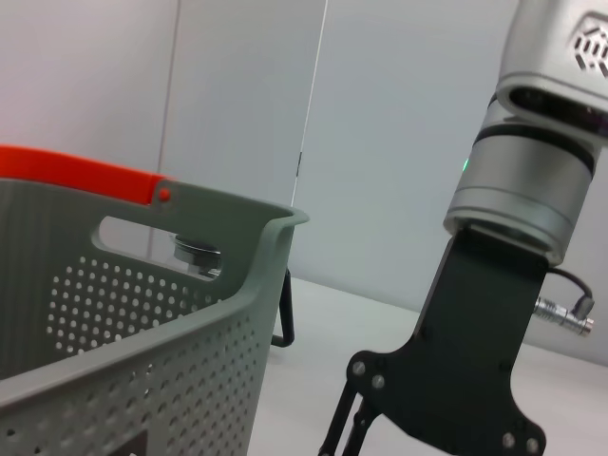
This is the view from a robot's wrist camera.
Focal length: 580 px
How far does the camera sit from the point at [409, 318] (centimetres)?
84.7cm
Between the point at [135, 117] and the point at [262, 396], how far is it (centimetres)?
30.0cm
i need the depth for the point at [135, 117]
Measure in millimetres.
581mm
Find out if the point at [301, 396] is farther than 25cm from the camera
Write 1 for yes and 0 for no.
1
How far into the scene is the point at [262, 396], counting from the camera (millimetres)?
525mm
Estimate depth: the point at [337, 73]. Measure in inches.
36.4in
